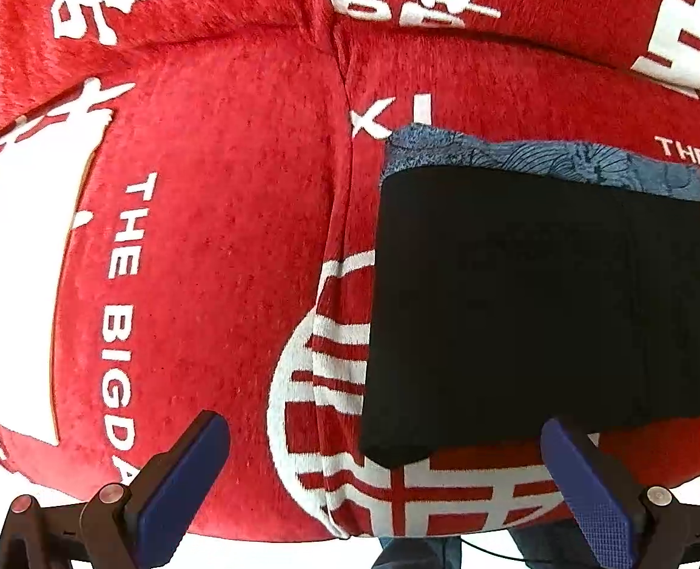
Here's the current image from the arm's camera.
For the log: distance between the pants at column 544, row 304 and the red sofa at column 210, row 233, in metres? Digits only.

0.260

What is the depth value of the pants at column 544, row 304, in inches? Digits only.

7.6

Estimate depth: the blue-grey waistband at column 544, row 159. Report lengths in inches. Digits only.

8.3

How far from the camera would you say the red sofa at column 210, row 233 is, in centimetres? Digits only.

30.1

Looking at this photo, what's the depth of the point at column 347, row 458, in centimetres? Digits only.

27.9

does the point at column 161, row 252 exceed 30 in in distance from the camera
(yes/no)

no

